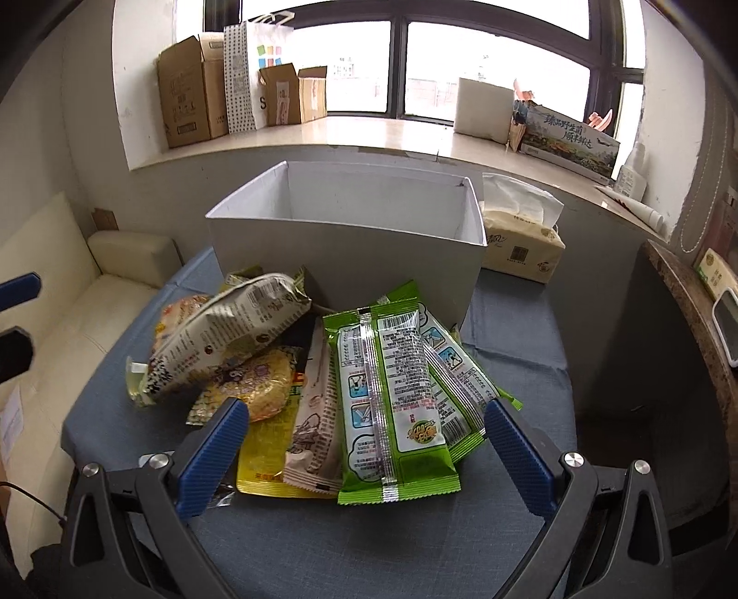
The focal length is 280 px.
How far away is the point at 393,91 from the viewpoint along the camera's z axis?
2.446 feet

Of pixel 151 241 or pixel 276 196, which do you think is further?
pixel 151 241

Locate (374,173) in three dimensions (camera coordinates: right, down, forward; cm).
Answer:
(1.6, -21.7, 38.3)

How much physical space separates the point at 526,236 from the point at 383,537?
39.1 cm

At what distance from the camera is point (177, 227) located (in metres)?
0.70

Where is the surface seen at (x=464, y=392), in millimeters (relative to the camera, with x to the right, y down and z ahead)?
(74, 55, 196)

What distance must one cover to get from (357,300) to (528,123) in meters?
0.68

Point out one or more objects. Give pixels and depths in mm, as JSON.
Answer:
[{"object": "box", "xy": [341, 230], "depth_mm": 239}, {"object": "tissue pack", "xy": [521, 240], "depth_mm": 344}]

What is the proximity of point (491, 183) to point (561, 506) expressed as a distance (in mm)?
419

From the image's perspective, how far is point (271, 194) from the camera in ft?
1.27

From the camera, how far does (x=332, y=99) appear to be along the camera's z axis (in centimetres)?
82.7

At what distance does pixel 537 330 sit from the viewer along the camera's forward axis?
315 millimetres

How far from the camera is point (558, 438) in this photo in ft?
0.71

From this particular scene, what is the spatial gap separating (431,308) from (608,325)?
586 millimetres

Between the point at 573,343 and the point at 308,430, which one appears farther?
the point at 573,343

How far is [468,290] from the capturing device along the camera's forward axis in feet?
0.83

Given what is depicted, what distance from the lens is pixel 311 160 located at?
47.9 cm
